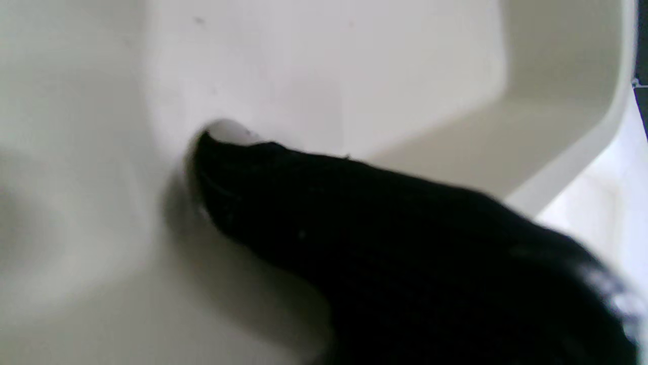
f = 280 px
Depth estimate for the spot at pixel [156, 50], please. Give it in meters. 0.108 meters
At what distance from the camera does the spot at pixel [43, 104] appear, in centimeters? 9.4 centimeters
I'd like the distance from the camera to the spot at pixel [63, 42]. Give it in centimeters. 9.4 centimeters
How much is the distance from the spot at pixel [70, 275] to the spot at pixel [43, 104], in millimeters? 61 millimeters
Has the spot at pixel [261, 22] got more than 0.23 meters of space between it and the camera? No
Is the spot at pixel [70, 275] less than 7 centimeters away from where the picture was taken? No
